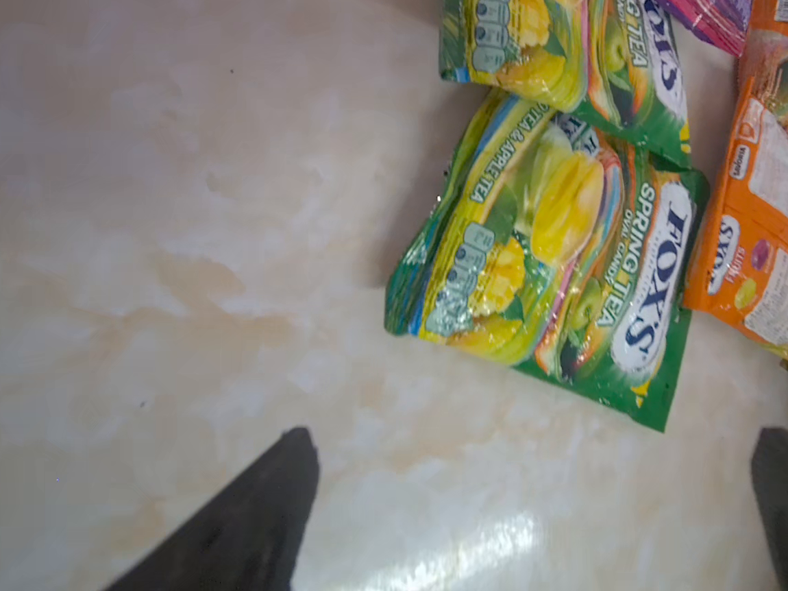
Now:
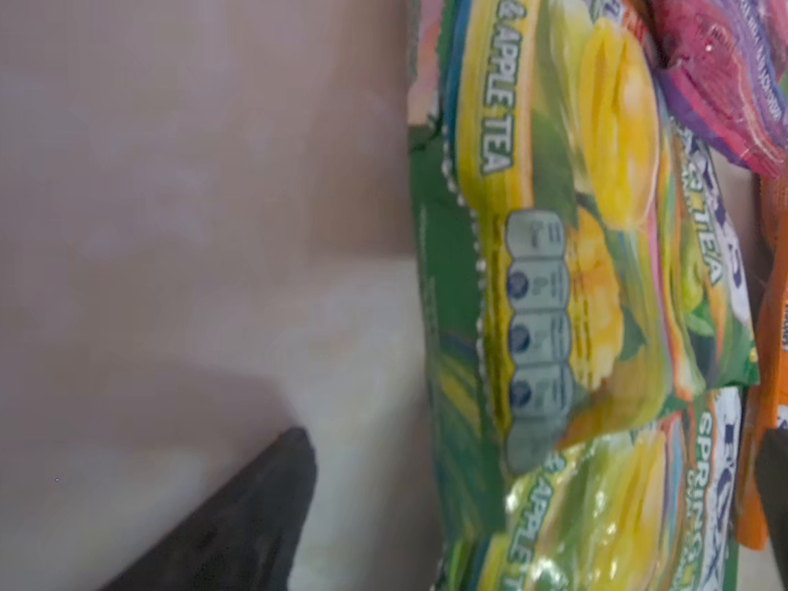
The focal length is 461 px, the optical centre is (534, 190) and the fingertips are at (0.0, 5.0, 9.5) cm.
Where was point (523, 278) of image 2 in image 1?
out of view
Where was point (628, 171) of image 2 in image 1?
out of view
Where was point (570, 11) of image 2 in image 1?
out of view
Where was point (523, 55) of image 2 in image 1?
out of view
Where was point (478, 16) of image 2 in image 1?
out of view
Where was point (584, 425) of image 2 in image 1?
[519, 71]
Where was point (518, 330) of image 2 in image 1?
[481, 5]
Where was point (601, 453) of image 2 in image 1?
[548, 142]
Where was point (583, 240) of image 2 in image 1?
out of view
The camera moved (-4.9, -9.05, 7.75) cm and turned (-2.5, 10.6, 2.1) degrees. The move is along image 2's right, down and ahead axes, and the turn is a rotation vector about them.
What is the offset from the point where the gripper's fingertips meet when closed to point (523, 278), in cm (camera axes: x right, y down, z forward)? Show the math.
In image 1: out of view, so can't triangulate
Depth by eye: about 8.2 cm
Right of the camera = (x - centre x) * depth / focal length = (523 - 534) * 8.2 / 461 = -0.2 cm
Down from the camera = (y - centre y) * depth / focal length = (278 - 190) * 8.2 / 461 = 1.6 cm
From the fingertips = (right, down, depth) - fingertips = (-0.2, 1.6, 8.2) - (0.0, 5.0, 9.5) = (-0.2, -3.4, -1.3) cm
Between the fingers? no
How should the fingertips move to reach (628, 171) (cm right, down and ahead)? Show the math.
In image 1: out of view, so can't triangulate
Depth by eye: about 11.5 cm
Right of the camera = (x - centre x) * depth / focal length = (628 - 534) * 11.5 / 461 = 2.3 cm
Down from the camera = (y - centre y) * depth / focal length = (171 - 190) * 11.5 / 461 = -0.5 cm
From the fingertips = (right, down, depth) - fingertips = (2.3, -0.5, 11.5) - (0.0, 5.0, 9.5) = (2.3, -5.5, 2.0) cm
Between the fingers? no
